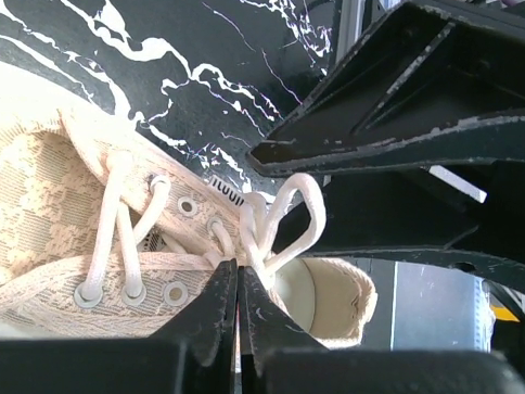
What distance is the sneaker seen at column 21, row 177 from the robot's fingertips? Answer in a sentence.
Right now, the sneaker seen at column 21, row 177 is 82 mm from the gripper tips.
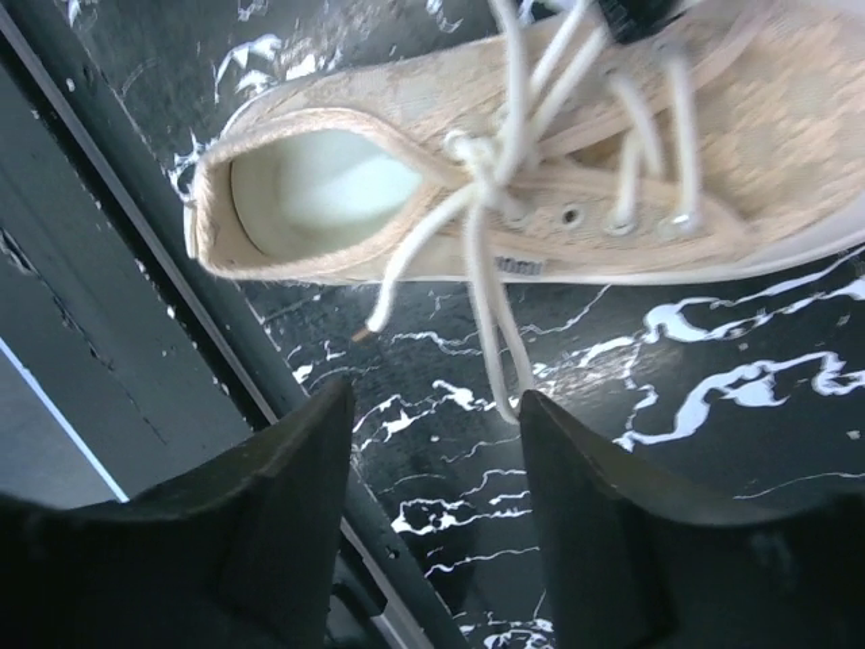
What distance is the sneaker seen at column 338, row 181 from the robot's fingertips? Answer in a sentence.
Right now, the sneaker seen at column 338, row 181 is 81 mm from the gripper tips.
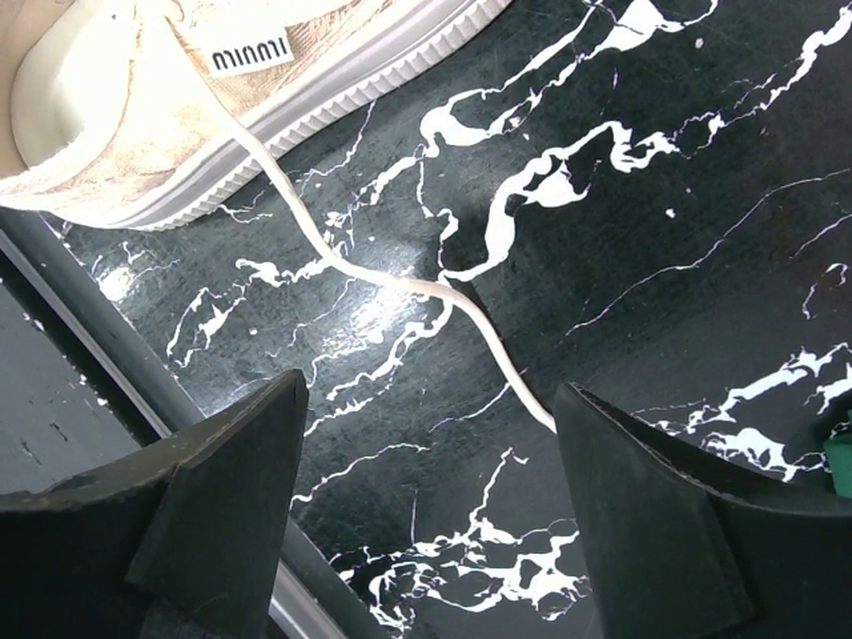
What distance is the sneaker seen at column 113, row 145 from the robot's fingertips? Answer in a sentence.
Right now, the sneaker seen at column 113, row 145 is 122 mm from the gripper tips.
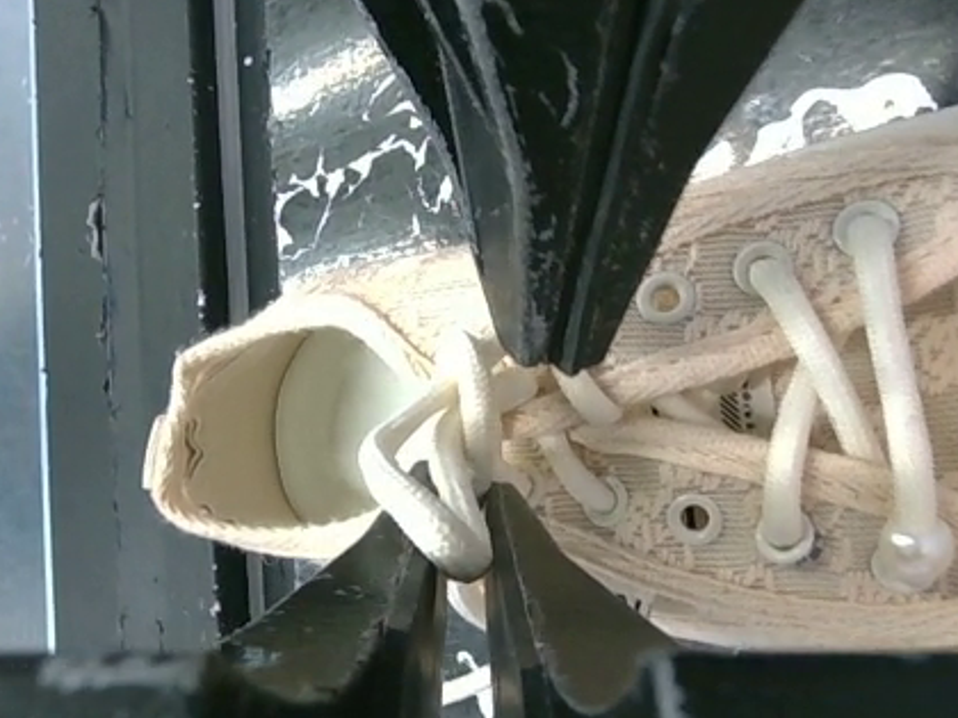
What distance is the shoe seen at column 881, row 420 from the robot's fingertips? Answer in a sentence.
Right now, the shoe seen at column 881, row 420 is 66 mm from the gripper tips.
